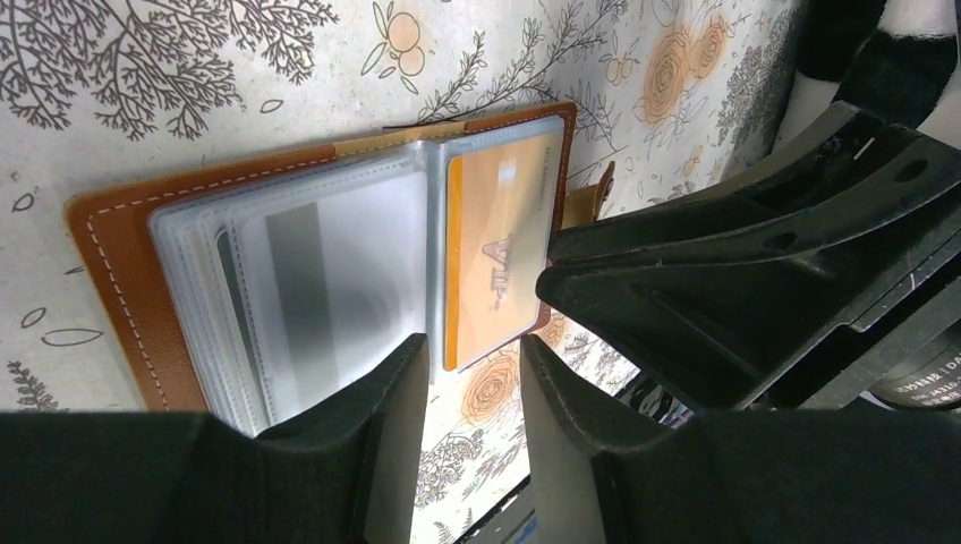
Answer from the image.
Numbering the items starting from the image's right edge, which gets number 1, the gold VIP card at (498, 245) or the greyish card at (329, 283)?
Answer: the gold VIP card
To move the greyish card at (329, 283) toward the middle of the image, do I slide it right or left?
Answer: right
